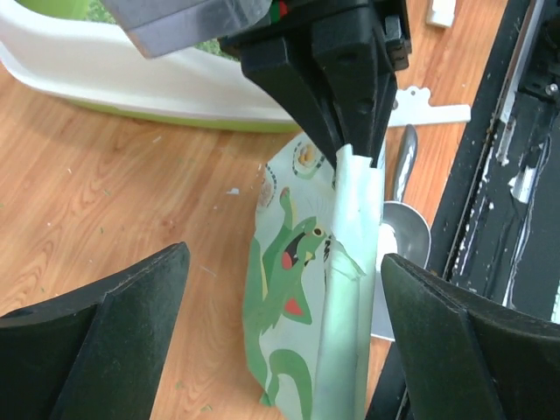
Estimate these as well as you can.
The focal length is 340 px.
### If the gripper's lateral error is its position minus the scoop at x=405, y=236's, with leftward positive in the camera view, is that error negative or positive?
positive

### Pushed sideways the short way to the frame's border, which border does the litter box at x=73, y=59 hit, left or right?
left

